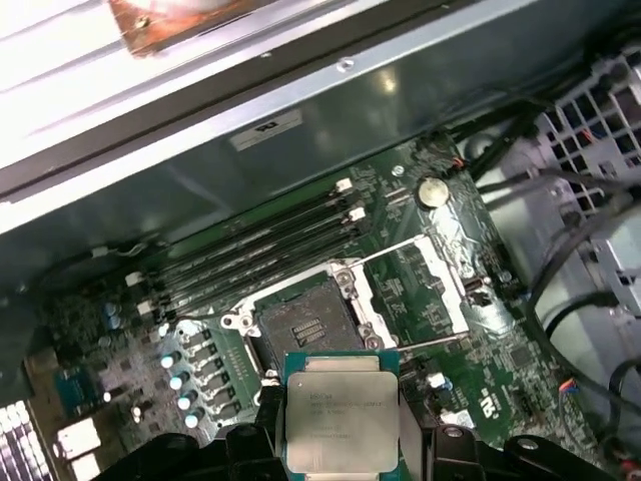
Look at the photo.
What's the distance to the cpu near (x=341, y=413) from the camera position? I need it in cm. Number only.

15.0

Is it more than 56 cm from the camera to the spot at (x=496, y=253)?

No.

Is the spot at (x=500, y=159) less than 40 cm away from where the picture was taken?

Yes.

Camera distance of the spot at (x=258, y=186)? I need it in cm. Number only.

23.3

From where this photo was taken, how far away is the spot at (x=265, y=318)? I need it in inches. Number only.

10.3

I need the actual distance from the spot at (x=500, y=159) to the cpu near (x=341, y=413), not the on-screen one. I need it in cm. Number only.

21.7

